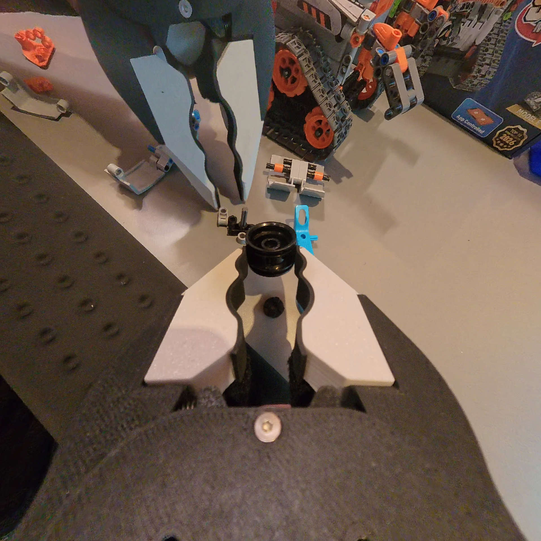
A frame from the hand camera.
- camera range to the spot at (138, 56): 116mm.
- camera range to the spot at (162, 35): 112mm.
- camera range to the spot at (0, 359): 120mm.
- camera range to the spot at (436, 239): 228mm.
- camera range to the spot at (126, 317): 139mm.
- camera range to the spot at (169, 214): 192mm.
